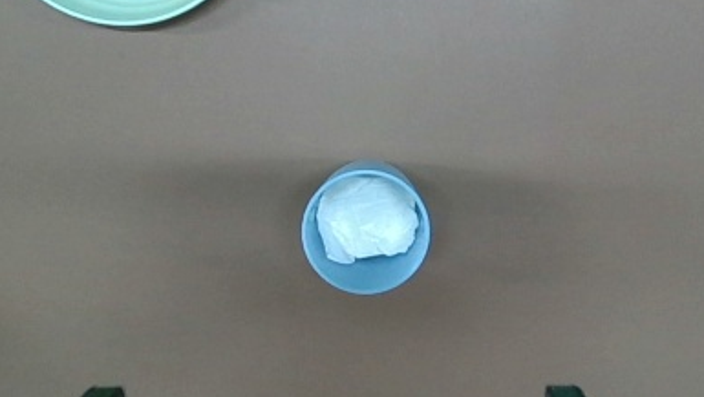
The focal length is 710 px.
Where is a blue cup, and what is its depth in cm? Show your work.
Position in the image: (370, 273)
Edge pixels: (327, 179), (403, 280)
Span in the image = sqrt((403 - 327)^2 + (280 - 179)^2) = 126 px
Real span ≈ 8.5 cm
Depth = focal length * real span / span in the image = 710 * 8.5 / 126 = 47.9 cm
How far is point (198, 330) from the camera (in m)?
0.552
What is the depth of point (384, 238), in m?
0.478
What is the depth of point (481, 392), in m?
0.559
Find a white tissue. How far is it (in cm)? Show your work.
Position in the image: (366, 216)
Edge pixels: (319, 225), (414, 209)
Span in the image = sqrt((414 - 319)^2 + (225 - 209)^2) = 96 px
Real span ≈ 6.5 cm
Depth = focal length * real span / span in the image = 710 * 6.5 / 96 = 48.1 cm
